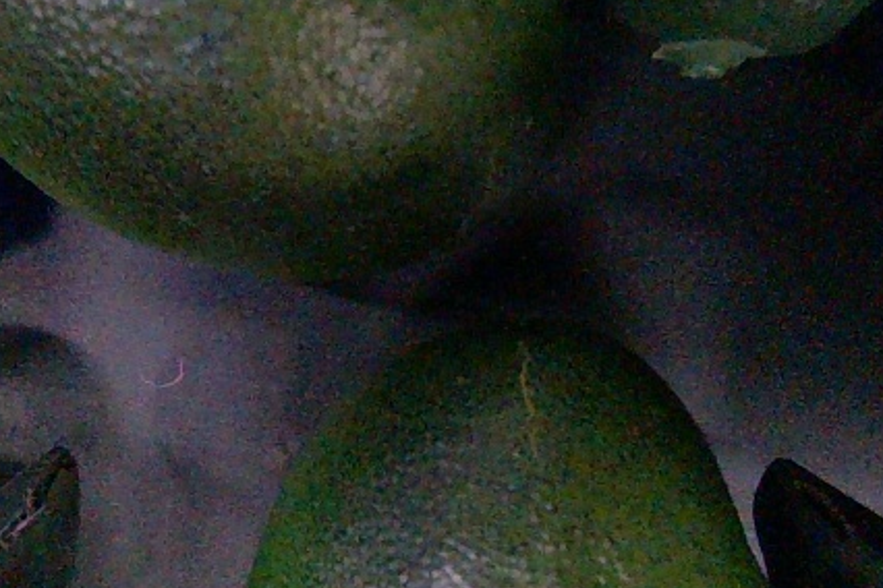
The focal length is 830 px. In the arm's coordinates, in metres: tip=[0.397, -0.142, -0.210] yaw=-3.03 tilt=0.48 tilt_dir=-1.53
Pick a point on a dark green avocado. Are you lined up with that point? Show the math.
Dark green avocado: at (515, 580)
Going straight down, the gripper lands at: (413, 484)
Error right in the picture ≈ 0.004 m
Error up in the picture ≈ 0.001 m
Picture right, in the arm's axes = (cos(yaw), sin(yaw)) = (cos(-3.03), sin(-3.03)) = (-0.994, -0.111)
Picture up, in the arm's axes = (-sin(yaw), cos(yaw)) = (0.111, -0.994)
Move = error right · picture right + error up · picture up = 0.004 · (-0.994, -0.111) + 0.001 · (0.111, -0.994) = (-0.004, -0.001) m
Target = tip + move = (0.397, -0.142) + (-0.004, -0.001) = (0.393, -0.143) m
Length of the move = √((-0.004)² + (-0.001)²) = 0.004 m
Lined up (within 0.02 m)? 0.004 < 0.02, so yes
